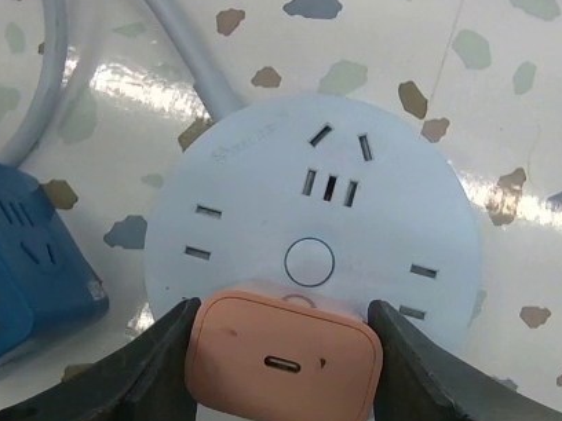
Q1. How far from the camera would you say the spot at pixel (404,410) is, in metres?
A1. The depth is 0.096 metres.

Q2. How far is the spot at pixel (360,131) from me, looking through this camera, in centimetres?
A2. 15.9 centimetres or so.

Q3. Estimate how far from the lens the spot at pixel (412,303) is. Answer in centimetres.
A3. About 15.7 centimetres.

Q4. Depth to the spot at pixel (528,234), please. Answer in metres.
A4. The depth is 0.184 metres.

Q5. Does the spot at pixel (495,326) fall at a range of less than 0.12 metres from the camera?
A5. No.

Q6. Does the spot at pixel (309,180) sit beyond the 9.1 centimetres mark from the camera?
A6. Yes.

